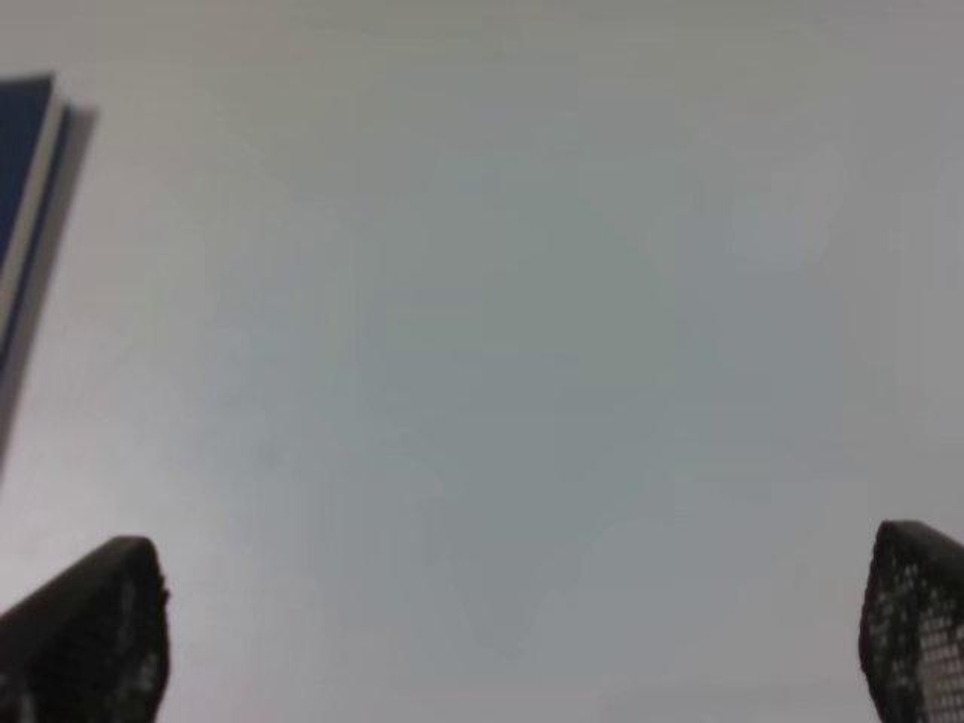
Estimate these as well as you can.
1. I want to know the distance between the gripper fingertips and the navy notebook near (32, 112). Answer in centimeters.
40.1
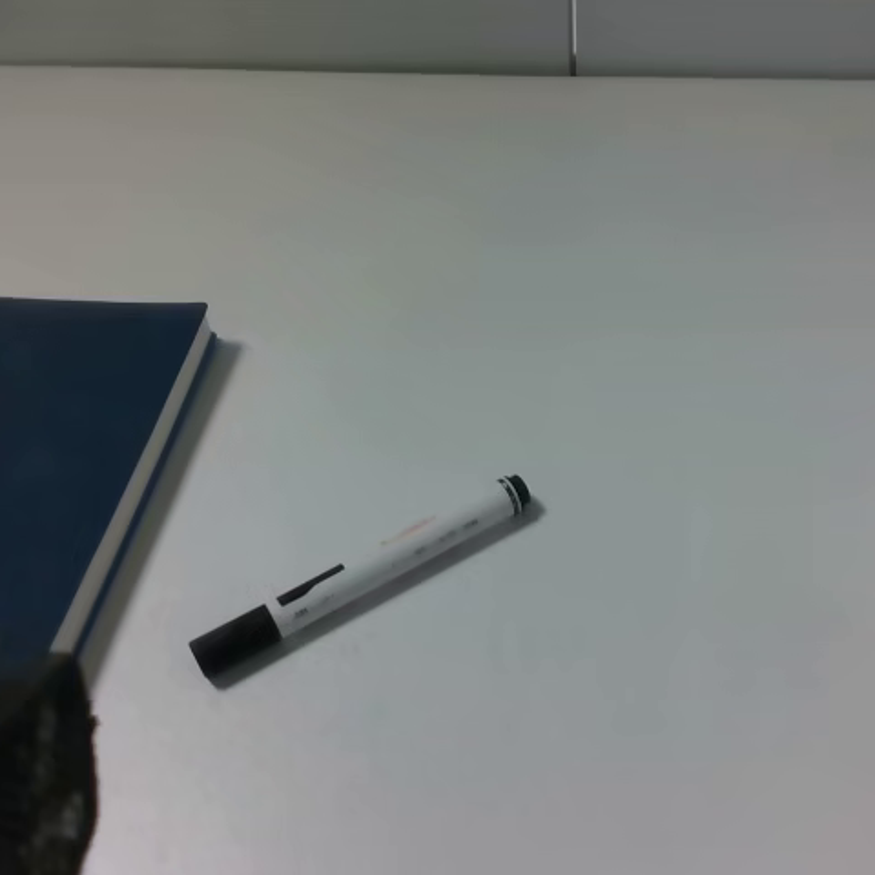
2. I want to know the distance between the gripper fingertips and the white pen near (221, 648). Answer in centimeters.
30.8
